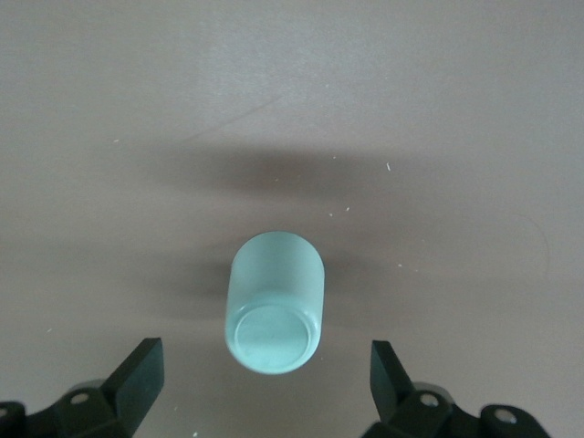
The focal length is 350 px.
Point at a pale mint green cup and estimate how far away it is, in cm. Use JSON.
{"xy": [276, 280], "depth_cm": 20.7}
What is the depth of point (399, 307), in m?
0.29
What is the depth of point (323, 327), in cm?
29.7
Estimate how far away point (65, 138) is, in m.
0.25
